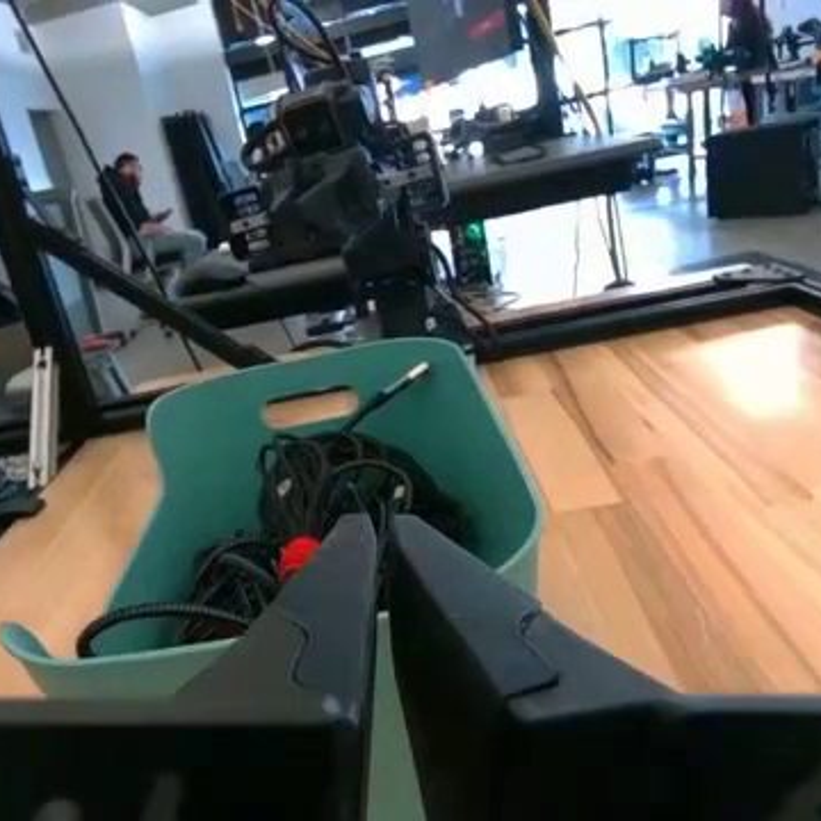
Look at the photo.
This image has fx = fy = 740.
Input: Is the teal plastic bin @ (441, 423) located at the right of the gripper, in this picture?
Output: yes
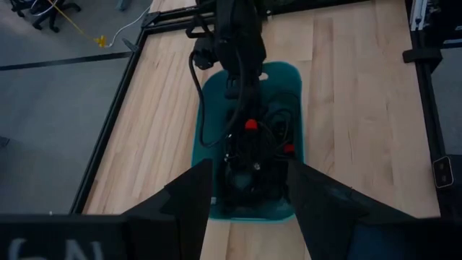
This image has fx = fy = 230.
Input: Is the teal plastic bin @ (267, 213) located at the right of the gripper, in this picture?
Output: yes
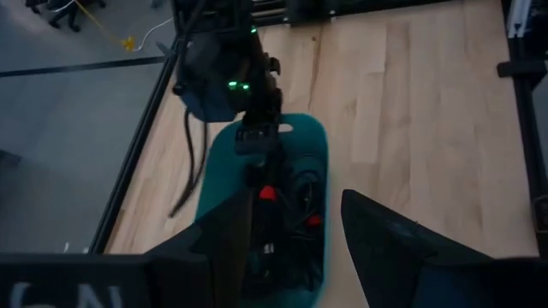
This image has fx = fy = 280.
Input: Is the teal plastic bin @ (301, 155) located at the right of the gripper, in this picture?
Output: yes
